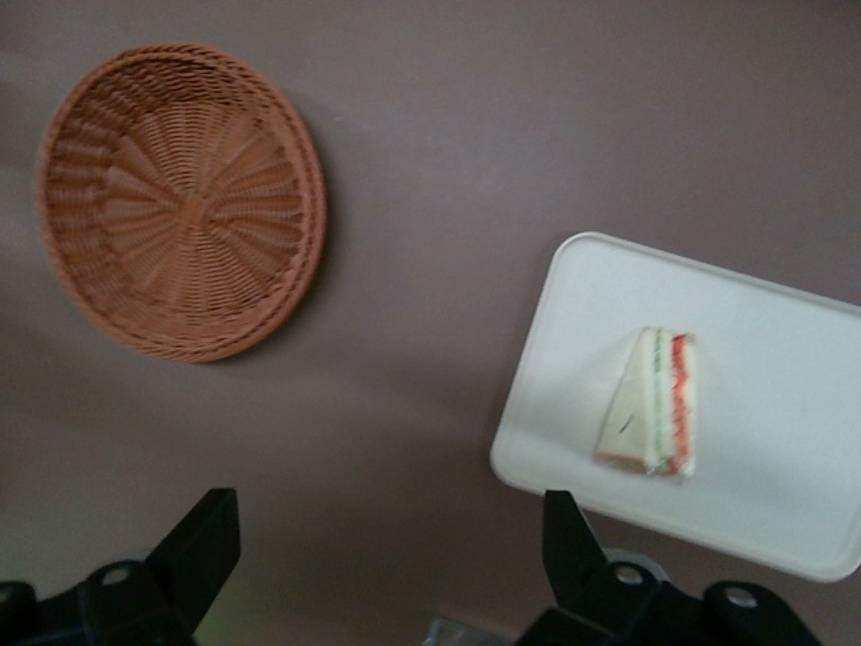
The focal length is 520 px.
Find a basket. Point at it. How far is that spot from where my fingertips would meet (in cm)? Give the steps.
Where the fingertips would meet: pixel (395, 497), depth ≈ 16.3 cm
Basket: pixel (180, 198), depth ≈ 53.3 cm
Forward = object depth - fingertip depth = 53.3 - 16.3 = 37.0 cm
Right of the fingertips ≈ -24.8 cm
Down from the fingertips ≈ -18.7 cm
Total distance = √(forward² + right² + down²) = √(37.0² + (-24.8)² + (-18.7)²) = 48.3 cm
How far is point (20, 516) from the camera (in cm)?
61.9
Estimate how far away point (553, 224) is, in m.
0.504
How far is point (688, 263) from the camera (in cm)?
49.2
